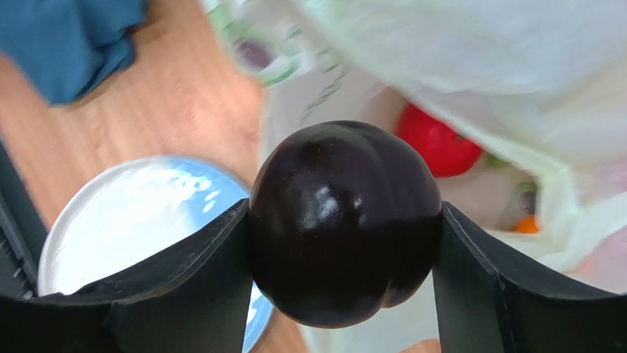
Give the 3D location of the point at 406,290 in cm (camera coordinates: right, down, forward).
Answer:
(2.8, 3.4, 12.3)

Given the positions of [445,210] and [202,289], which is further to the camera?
[445,210]

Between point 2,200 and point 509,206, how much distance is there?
1.559 feet

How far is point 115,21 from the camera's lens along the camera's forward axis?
372 millimetres

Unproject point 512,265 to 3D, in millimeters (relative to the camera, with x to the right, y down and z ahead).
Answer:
(43, 19, 85)

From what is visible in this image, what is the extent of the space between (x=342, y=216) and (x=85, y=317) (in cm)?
6.8

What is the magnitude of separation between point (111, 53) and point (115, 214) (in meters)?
0.149

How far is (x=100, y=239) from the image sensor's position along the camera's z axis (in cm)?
38.3

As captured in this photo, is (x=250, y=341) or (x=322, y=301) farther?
(x=250, y=341)

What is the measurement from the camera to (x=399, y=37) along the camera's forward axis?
7.80 inches

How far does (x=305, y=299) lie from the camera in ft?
0.384

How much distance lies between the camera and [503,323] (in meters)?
0.073

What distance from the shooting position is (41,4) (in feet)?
1.193

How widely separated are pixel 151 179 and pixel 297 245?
30.8cm

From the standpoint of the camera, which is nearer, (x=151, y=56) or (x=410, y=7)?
(x=410, y=7)

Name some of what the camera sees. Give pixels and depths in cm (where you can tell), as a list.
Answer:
- orange fruit (525, 223)
- dark purple fruit (345, 223): 11.1 cm

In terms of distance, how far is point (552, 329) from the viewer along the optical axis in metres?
0.056

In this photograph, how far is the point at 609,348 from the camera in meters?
0.047
